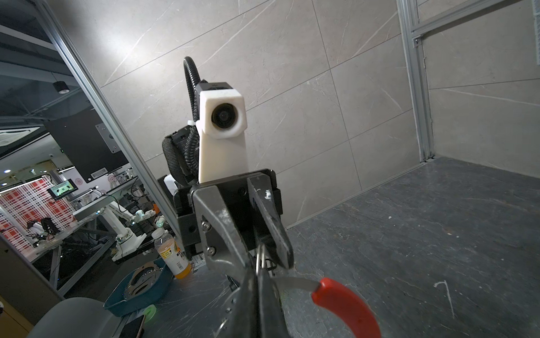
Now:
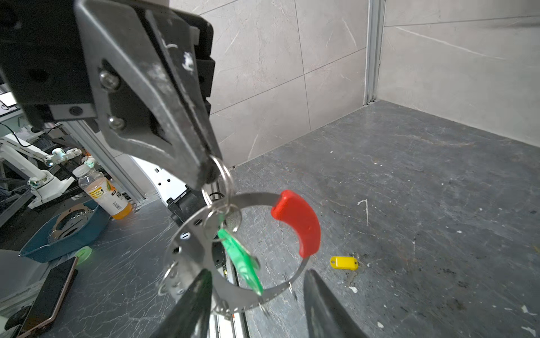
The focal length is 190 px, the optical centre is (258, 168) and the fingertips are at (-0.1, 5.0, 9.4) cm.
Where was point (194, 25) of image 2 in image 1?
[267, 174]
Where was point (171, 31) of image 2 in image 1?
[258, 182]
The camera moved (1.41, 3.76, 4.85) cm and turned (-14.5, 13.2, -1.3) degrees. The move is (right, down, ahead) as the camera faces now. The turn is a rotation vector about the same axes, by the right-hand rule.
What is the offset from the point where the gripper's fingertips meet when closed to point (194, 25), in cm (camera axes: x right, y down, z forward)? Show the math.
Match in image 1: (267, 174)
Lens distortion: small, but non-square pixels can throw off triangulation
Estimated depth ≈ 12.3 cm
Right of the camera ≈ -4.1 cm
Down from the camera ≈ -8.7 cm
From the fingertips = (right, down, depth) − fingertips = (-4.1, -8.7, 12.3) − (-0.1, 5.0, 9.4) = (-4.0, -13.7, 2.9) cm
Between the fingers? no
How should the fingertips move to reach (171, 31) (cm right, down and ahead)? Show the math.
Match in image 1: (258, 182)
Lens distortion: small, but non-square pixels can throw off triangulation
Estimated depth ≈ 8.8 cm
Right of the camera ≈ -4.0 cm
Down from the camera ≈ -5.9 cm
From the fingertips = (right, down, depth) − fingertips = (-4.0, -5.9, 8.8) − (-0.1, 5.0, 9.4) = (-3.9, -10.9, -0.6) cm
Between the fingers? no
